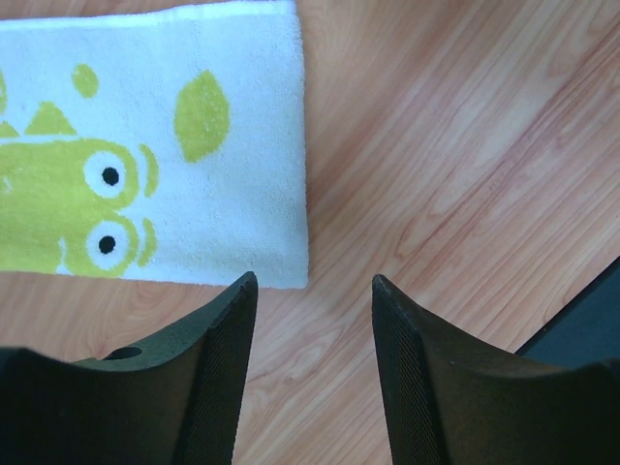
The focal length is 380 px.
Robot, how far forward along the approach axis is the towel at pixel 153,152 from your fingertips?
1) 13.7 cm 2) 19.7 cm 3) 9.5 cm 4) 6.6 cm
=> 4
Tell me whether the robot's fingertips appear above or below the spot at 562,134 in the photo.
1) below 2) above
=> 1
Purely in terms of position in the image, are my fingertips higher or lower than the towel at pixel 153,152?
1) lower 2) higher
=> 1
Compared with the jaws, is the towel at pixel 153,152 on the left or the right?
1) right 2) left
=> 2
